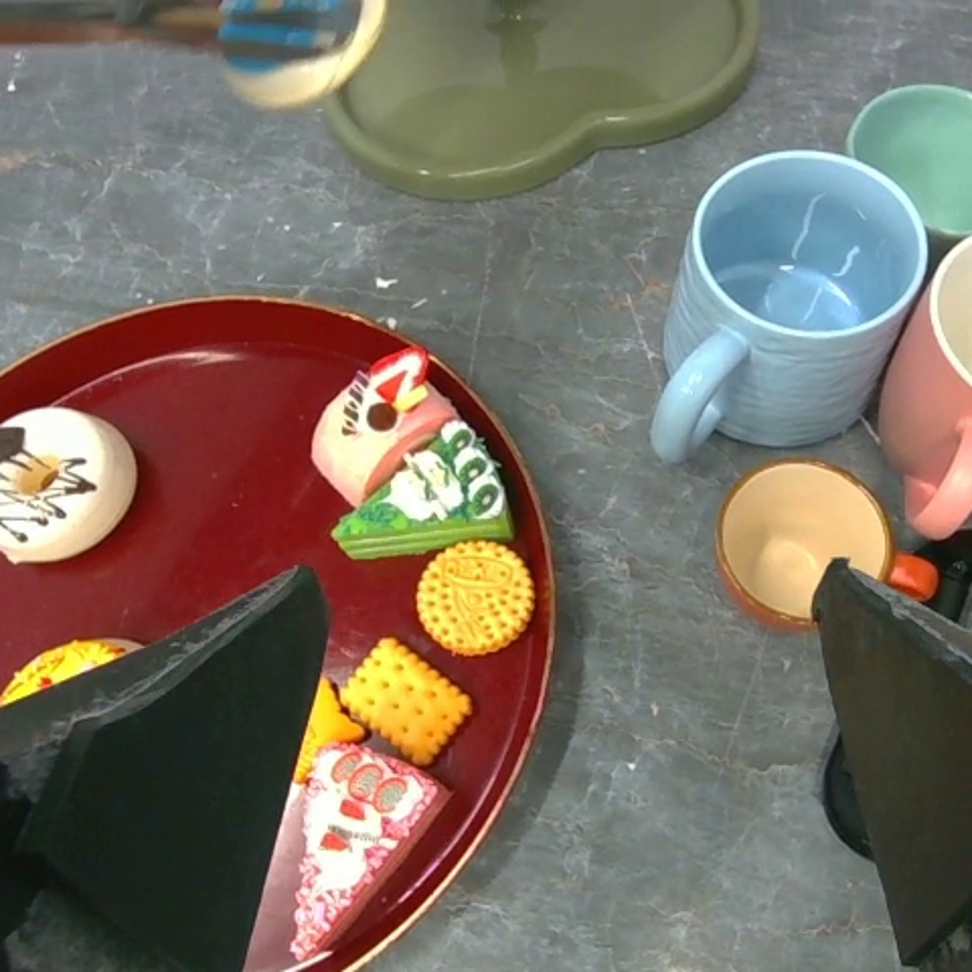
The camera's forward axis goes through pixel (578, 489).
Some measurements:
**Position of the pink cake slice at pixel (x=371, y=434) w.r.t. the fingertips, camera axes x right, y down, z forward, in cm.**
(-8.0, -3.8, 19.6)

**Tell me the x, y, z offset in cm from the gripper's fingertips to the orange cup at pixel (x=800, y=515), along camera axes x right, y down, z forward.**
(8.7, -0.7, 18.8)

**Give three numbers, x, y, z, in cm: the position of the blue mug relative to the camera, with axes x right, y down, z forward.**
(10.1, -10.7, 38.7)

